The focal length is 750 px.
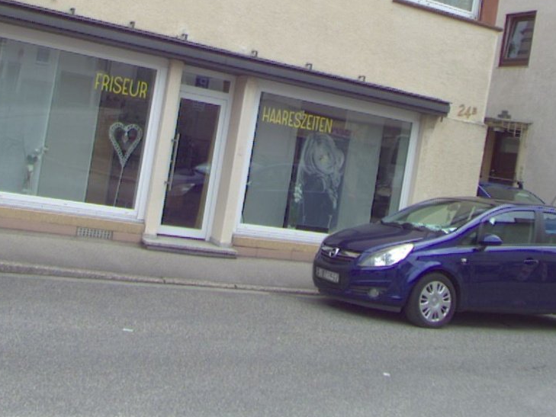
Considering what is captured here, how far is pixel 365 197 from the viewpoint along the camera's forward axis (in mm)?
12665

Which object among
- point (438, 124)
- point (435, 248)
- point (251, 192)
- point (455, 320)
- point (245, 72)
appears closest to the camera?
point (435, 248)

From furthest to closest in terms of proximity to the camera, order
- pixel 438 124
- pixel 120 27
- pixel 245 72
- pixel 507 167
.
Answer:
1. pixel 507 167
2. pixel 438 124
3. pixel 245 72
4. pixel 120 27

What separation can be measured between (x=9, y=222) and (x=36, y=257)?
48.3 inches

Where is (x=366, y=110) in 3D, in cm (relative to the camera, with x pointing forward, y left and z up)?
(1201, -138, 150)

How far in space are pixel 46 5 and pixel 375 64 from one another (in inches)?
204

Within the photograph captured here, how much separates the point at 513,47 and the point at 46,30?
55.0ft

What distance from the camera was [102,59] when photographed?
32.7ft

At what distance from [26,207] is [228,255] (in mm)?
2890

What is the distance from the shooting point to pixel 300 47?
1121cm

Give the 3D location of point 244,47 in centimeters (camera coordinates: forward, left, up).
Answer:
(1077, 50, 224)

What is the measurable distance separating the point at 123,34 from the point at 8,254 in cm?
324

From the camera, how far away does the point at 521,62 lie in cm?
1956

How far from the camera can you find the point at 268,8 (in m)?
10.8

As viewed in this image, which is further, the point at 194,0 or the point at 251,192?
the point at 251,192

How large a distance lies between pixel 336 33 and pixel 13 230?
554 centimetres

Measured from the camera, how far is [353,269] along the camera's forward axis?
8.31 m

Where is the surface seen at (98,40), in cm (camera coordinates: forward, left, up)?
(951, 233, 210)

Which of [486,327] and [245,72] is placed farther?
[245,72]

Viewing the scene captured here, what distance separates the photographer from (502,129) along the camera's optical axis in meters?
19.7

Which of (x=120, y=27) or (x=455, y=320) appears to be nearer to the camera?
(x=455, y=320)

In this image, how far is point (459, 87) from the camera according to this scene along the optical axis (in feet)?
41.6

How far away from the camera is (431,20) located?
12.2 meters
